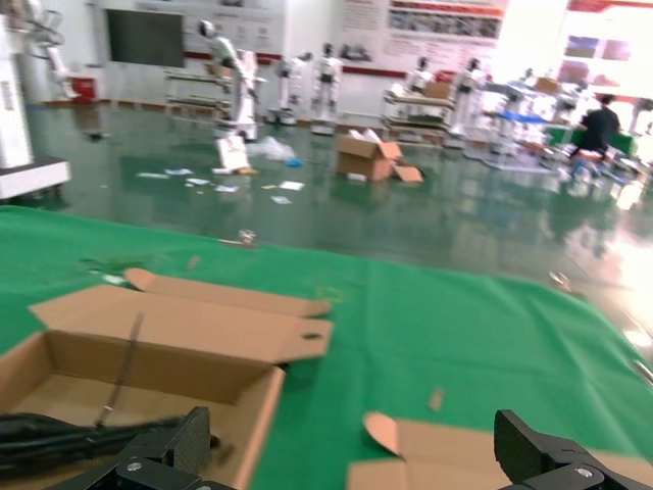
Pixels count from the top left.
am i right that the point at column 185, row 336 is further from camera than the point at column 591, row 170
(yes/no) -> No
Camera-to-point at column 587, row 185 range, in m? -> 4.90
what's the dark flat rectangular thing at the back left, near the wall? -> It looks like a big screen or display board.
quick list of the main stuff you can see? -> cardboard boxes, green cloth, robots, scattered papers, seated person, wall posters
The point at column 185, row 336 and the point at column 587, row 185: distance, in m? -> 5.66
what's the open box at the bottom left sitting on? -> It's sitting on the table covered in green cloth.
